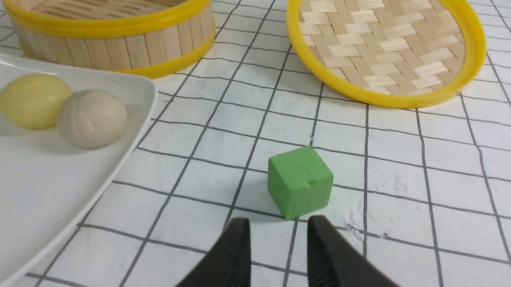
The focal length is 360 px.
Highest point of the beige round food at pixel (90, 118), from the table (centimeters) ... 4.4
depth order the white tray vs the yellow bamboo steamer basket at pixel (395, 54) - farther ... yellow bamboo steamer basket
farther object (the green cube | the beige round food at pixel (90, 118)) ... beige round food
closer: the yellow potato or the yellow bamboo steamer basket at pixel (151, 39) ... yellow potato
